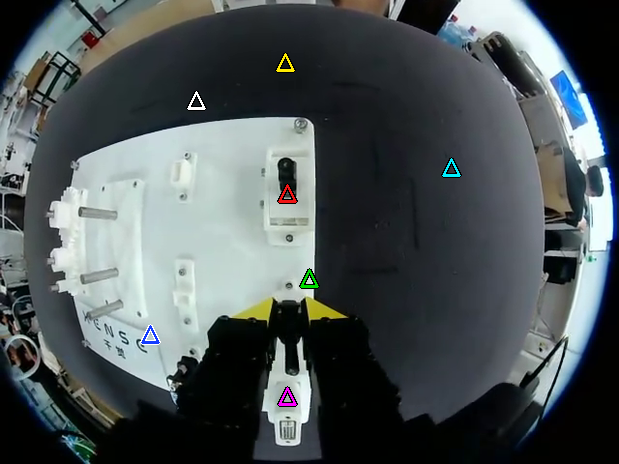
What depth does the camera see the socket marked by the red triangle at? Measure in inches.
4.3 in
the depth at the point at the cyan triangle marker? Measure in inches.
5.9 in
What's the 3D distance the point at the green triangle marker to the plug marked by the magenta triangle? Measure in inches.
3.1 in
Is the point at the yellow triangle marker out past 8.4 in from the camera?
no
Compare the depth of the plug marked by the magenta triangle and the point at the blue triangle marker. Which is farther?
the point at the blue triangle marker
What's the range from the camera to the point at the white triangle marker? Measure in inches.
5.7 in
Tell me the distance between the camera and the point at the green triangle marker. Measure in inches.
5.2 in
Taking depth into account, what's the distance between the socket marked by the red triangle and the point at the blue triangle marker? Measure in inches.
6.7 in
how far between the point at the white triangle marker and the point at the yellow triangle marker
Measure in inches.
3.5 in
